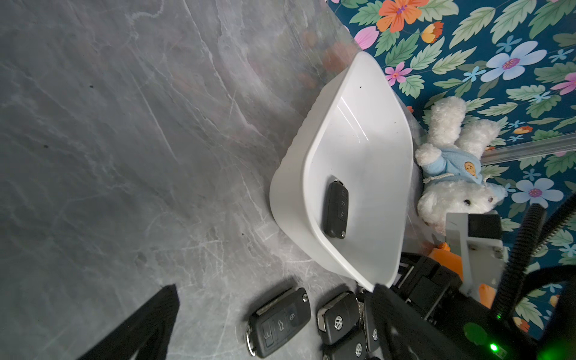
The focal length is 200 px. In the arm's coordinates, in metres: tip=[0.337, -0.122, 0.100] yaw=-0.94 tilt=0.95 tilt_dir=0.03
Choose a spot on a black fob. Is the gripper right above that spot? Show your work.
Black fob: at (339, 314)
Going straight down, the gripper lands at: (211, 273)
Error right in the picture ≈ 0.143 m
Error up in the picture ≈ -0.050 m
Picture right, in the arm's axes = (cos(yaw), sin(yaw)) = (cos(-0.94), sin(-0.94)) = (0.590, -0.808)
Picture up, in the arm's axes = (-sin(yaw), cos(yaw)) = (0.808, 0.590)
Move = error right × picture right + error up × picture up = 0.143 × (0.590, -0.808) + (-0.050) × (0.808, 0.590) = (0.044, -0.145) m
Goal = tip + move = (0.337, -0.122) + (0.044, -0.145) = (0.381, -0.267) m
Length of the move = √(0.044² + (-0.145)²) = 0.152 m
Lined up (within 0.02 m)? 0.152 ≥ 0.02, so no
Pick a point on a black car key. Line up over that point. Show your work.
Black car key: at (283, 316)
Going straight down, the gripper lands at: (211, 273)
Error right in the picture ≈ 0.063 m
Error up in the picture ≈ -0.037 m
Picture right, in the arm's axes = (cos(yaw), sin(yaw)) = (cos(-0.94), sin(-0.94)) = (0.590, -0.808)
Picture up, in the arm's axes = (-sin(yaw), cos(yaw)) = (0.808, 0.590)
Move = error right × picture right + error up × picture up = 0.063 × (0.590, -0.808) + (-0.037) × (0.808, 0.590) = (0.007, -0.073) m
Goal = tip + move = (0.337, -0.122) + (0.007, -0.073) = (0.344, -0.195) m
Length of the move = √(0.007² + (-0.073)²) = 0.073 m
Lined up before moving (within 0.02 m)? 0.073 ≥ 0.02, so no
